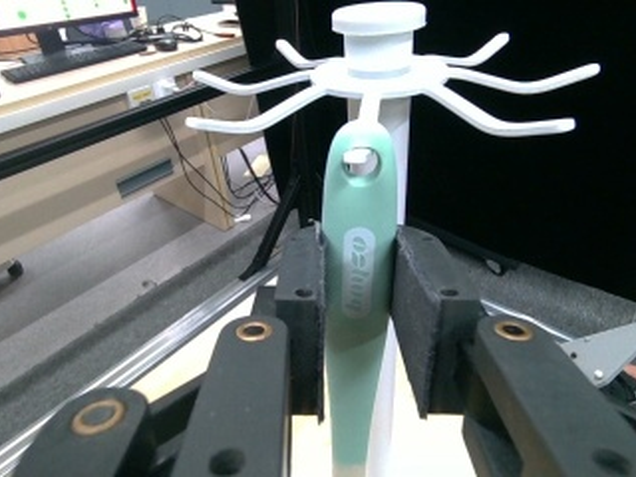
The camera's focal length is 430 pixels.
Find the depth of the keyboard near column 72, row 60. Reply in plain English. Measured from the camera, the keyboard near column 72, row 60 is 1.40 metres away.
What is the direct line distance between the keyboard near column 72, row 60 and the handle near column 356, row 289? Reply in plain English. The handle near column 356, row 289 lies at a distance from the keyboard near column 72, row 60 of about 1.62 metres.
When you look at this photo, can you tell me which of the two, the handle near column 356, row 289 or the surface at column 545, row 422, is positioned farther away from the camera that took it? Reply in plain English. Between the handle near column 356, row 289 and the surface at column 545, row 422, the one lying at greater depth is the handle near column 356, row 289.
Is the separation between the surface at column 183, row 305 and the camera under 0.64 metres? no
